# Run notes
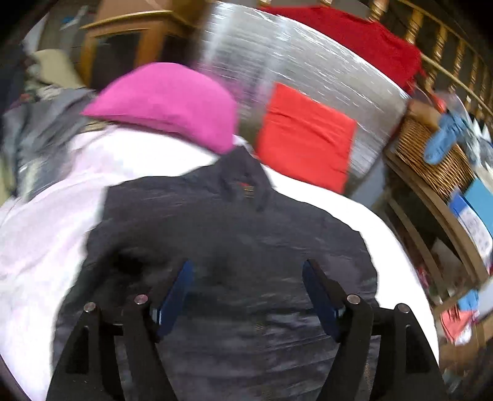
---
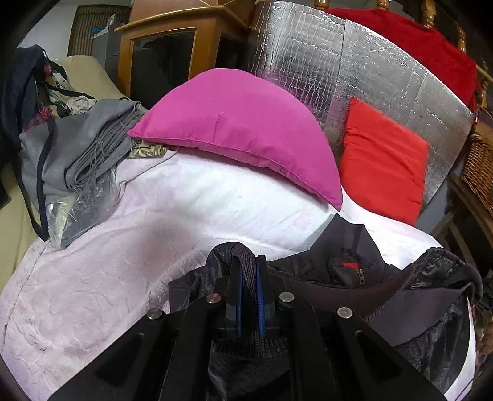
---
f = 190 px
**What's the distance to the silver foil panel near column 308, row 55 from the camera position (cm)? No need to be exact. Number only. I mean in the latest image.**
45

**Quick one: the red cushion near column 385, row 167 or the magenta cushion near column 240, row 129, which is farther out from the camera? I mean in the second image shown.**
red cushion

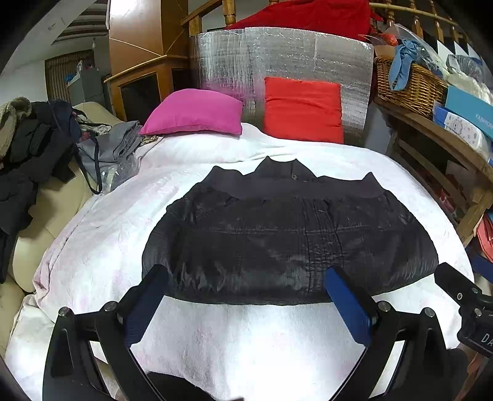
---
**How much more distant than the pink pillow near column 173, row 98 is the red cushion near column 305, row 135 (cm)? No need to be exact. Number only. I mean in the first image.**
29

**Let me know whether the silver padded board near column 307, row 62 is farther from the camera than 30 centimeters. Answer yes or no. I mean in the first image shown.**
Yes

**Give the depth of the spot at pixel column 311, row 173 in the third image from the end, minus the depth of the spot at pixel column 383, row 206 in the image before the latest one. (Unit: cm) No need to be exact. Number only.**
19

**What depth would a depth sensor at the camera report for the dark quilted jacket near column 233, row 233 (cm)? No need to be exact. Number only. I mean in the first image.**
28

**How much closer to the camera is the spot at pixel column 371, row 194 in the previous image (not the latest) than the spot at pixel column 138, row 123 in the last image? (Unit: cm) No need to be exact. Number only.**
21

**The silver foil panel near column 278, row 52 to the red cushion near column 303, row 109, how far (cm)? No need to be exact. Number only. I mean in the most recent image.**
36

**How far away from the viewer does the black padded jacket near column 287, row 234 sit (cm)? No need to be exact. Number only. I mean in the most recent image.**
26

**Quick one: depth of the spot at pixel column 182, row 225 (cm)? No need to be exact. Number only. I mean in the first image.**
28

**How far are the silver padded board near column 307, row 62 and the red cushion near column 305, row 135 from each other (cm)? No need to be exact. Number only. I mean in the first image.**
34

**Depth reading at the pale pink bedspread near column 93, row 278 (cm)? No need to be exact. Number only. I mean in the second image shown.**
17

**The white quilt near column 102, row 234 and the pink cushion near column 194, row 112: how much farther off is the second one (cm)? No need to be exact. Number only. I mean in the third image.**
21

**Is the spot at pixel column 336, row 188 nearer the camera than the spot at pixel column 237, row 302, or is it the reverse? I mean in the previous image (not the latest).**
spot at pixel column 237, row 302

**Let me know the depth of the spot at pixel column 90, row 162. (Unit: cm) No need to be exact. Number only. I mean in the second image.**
21

